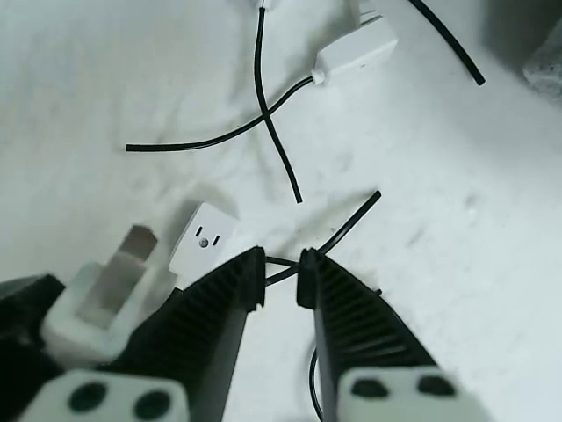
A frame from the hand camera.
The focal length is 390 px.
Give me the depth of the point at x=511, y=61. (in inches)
Close to 11.4 inches.
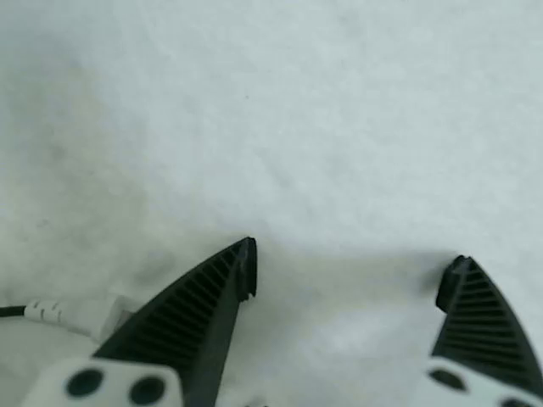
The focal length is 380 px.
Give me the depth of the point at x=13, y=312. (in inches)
Close to 5.1 inches.
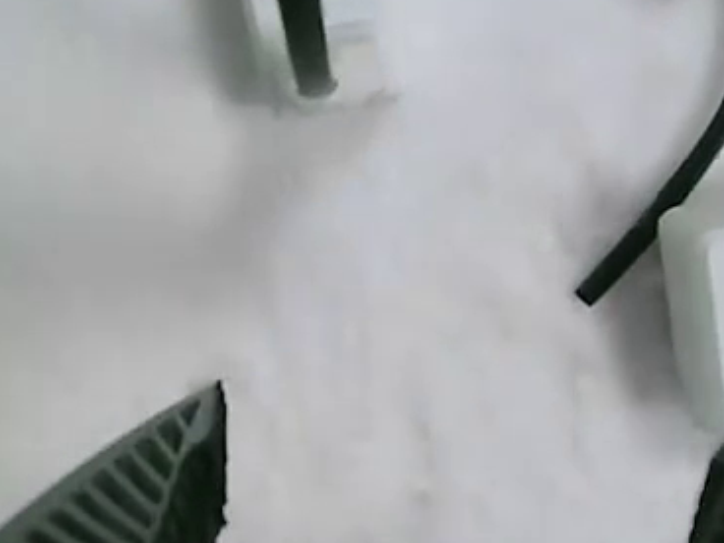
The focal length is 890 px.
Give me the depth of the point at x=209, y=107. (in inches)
Close to 7.9 inches.
